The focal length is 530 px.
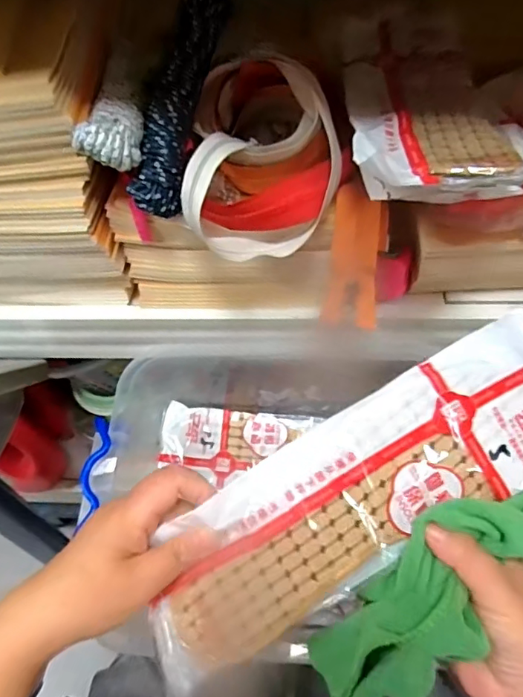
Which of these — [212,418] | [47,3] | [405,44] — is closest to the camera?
[47,3]

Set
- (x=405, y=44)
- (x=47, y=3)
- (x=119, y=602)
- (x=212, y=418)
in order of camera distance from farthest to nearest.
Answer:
(x=212, y=418)
(x=405, y=44)
(x=47, y=3)
(x=119, y=602)

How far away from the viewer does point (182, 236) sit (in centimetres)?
42.0

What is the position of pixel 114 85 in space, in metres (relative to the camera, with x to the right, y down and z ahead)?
(-0.103, -0.184, 0.371)

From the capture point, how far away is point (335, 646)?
347 millimetres

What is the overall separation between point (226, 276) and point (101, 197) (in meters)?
0.115

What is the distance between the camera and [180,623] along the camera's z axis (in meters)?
0.333

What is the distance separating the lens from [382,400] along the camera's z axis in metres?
0.337

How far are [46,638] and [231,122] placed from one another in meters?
0.352

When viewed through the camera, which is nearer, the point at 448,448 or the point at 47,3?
the point at 448,448

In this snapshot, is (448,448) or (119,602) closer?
(119,602)

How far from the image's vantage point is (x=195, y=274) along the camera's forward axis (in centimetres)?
44.5

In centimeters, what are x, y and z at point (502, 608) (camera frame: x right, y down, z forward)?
(14.0, 15.0, 30.7)

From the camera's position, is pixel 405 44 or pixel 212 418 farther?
pixel 212 418

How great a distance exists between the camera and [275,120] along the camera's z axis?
40.9cm

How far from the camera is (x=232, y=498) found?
333mm

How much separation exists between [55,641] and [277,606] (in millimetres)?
130

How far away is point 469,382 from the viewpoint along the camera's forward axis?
13.31 inches

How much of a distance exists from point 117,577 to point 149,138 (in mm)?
281

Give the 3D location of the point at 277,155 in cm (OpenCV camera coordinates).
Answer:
(1.1, -13.2, 36.4)

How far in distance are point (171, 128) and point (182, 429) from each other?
30.3cm

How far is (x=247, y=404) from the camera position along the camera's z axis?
58.3cm

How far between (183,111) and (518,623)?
38.4 cm
